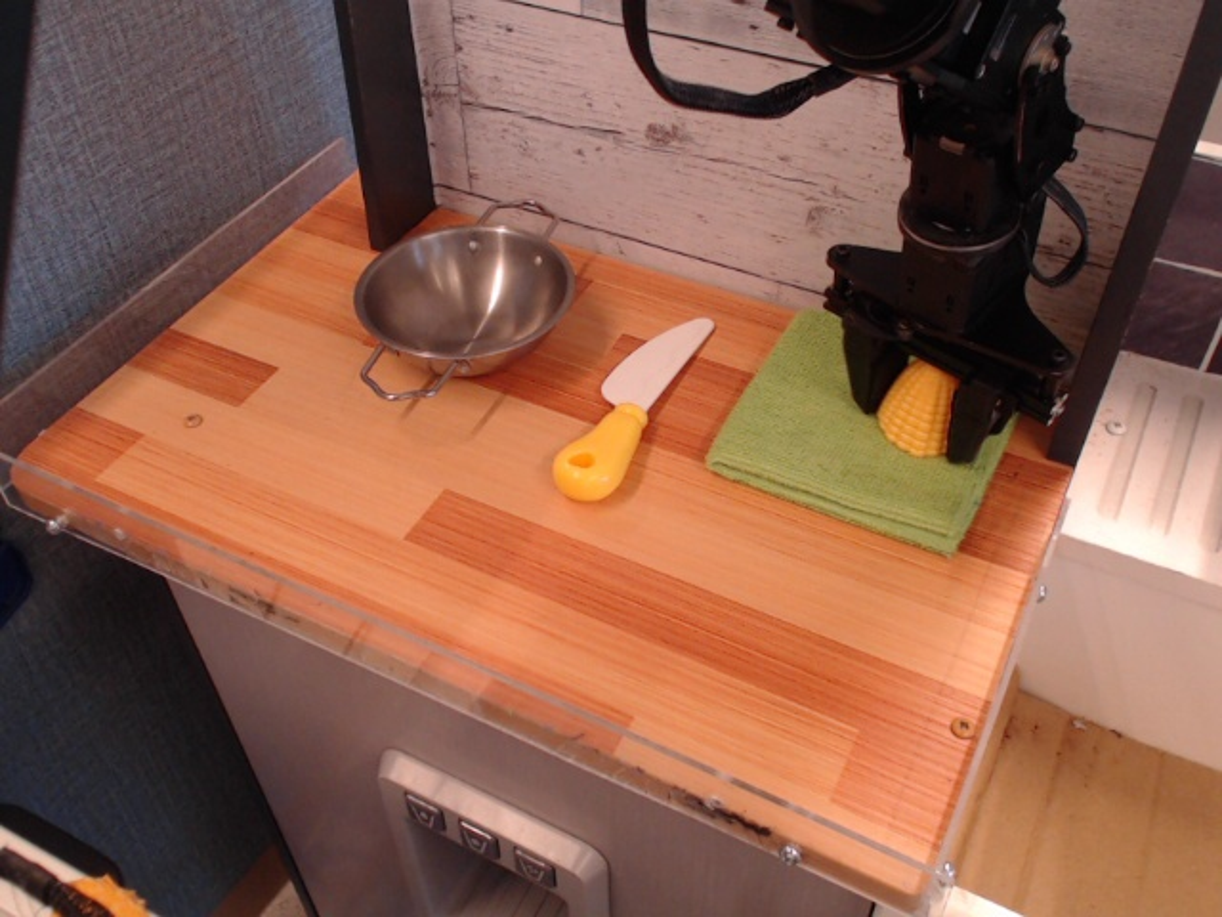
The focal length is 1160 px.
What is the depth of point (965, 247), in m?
0.381
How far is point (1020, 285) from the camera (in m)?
0.429
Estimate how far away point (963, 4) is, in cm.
27.6
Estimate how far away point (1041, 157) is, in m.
0.364
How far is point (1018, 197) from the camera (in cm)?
37.2
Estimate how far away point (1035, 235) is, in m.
0.418
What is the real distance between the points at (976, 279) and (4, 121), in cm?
33.2
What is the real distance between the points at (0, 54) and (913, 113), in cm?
30.7
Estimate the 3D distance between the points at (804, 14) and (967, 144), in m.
0.091
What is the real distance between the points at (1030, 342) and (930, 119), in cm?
9.1
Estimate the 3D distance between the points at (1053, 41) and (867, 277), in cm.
12.2
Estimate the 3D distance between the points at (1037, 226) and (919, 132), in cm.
7.4
